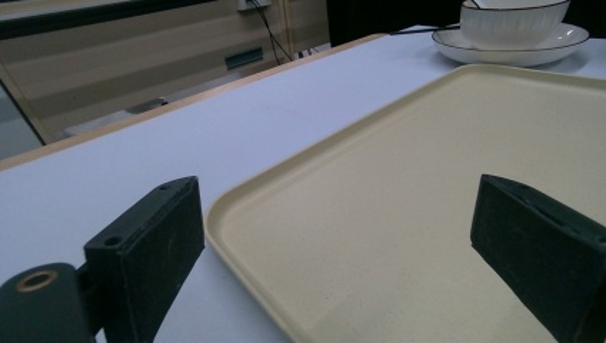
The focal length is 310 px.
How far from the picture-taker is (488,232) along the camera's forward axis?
91 millimetres

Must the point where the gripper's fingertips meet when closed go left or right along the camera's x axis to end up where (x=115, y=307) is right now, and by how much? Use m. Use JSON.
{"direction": "left", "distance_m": 0.047}

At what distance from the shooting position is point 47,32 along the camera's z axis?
0.998m

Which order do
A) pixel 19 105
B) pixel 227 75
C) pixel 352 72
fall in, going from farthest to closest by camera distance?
pixel 227 75
pixel 19 105
pixel 352 72

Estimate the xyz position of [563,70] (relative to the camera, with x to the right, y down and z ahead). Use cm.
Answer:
(30.5, -11.9, 36.1)

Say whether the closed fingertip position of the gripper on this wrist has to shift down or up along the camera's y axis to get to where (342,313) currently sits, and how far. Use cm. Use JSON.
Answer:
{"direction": "down", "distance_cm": 6.1}

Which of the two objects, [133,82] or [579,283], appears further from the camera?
[133,82]

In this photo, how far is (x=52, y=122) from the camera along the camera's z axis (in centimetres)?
110.4

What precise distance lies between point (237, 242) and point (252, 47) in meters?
1.415

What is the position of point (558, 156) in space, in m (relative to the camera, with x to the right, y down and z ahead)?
(0.189, -0.011, 0.228)

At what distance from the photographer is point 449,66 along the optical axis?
0.416 meters

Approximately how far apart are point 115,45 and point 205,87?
1.217ft

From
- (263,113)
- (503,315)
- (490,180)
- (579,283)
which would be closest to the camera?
(579,283)

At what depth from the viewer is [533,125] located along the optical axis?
267mm

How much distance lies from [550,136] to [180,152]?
32.7 cm

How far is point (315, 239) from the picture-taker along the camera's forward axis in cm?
19.0

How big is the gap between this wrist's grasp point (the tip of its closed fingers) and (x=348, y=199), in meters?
0.106

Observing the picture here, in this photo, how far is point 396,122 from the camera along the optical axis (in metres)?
0.300

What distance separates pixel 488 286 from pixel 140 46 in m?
1.351

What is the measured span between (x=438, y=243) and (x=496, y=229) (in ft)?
0.312

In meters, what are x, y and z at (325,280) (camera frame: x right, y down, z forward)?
(0.012, 0.058, 0.166)

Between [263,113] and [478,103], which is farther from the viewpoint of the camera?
[263,113]

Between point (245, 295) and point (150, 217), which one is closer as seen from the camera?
point (150, 217)

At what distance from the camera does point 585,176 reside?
207 millimetres

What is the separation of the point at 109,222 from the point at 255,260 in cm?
12.6

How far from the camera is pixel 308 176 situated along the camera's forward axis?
244 millimetres

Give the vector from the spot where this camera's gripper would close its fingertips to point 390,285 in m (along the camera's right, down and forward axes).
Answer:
(0.036, 0.051, 0.046)
